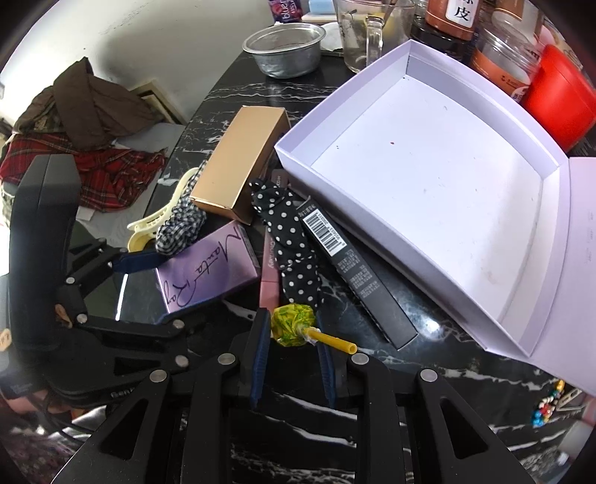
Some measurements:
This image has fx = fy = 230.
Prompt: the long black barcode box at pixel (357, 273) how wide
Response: roughly 1.7 cm

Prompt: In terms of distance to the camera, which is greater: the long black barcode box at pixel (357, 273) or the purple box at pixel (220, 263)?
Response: the purple box

